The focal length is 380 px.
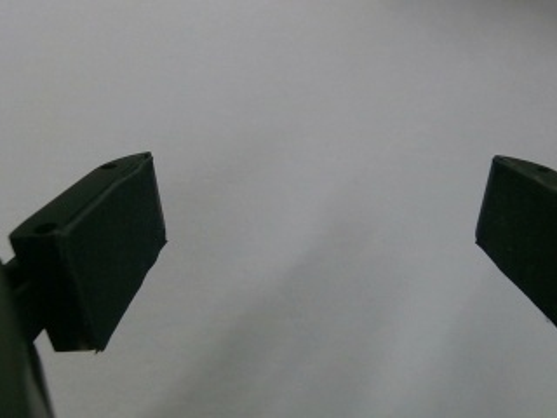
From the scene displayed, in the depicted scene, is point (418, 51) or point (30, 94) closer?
point (30, 94)

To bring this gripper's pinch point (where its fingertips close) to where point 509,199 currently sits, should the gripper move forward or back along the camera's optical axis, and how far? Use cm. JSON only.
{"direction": "back", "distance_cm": 2.4}

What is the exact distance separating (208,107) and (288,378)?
14.7cm

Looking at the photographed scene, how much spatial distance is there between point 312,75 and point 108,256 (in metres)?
0.185

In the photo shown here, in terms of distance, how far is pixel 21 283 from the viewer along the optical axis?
68 mm

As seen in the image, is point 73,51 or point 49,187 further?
point 73,51

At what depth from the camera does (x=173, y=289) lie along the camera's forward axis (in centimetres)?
15.8

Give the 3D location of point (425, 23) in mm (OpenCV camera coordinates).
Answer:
(105, -132, 262)

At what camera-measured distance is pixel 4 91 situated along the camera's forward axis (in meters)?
0.216

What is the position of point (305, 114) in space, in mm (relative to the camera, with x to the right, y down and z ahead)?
(15, -53, 212)

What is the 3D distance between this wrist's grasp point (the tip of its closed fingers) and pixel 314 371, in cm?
7.5

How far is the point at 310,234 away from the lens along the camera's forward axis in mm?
173

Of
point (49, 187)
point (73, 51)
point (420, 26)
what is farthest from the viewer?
point (420, 26)

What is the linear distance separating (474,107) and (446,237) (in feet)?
0.316

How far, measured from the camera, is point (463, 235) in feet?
0.567

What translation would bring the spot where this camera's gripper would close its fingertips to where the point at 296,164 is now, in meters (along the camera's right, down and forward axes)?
(-0.001, -0.018, 0.086)

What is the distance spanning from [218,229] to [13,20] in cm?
20.8

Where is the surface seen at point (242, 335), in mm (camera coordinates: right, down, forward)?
(-14, 49, 148)

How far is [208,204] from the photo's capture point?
0.179 m

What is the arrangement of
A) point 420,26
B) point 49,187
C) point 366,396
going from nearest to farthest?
point 366,396, point 49,187, point 420,26

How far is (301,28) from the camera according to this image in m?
0.253

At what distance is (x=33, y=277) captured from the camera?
0.220 feet

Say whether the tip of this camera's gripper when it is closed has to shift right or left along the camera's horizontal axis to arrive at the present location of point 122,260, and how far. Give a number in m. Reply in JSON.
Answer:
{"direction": "left", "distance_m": 0.044}

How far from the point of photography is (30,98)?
214mm

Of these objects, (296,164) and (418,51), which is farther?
(418,51)
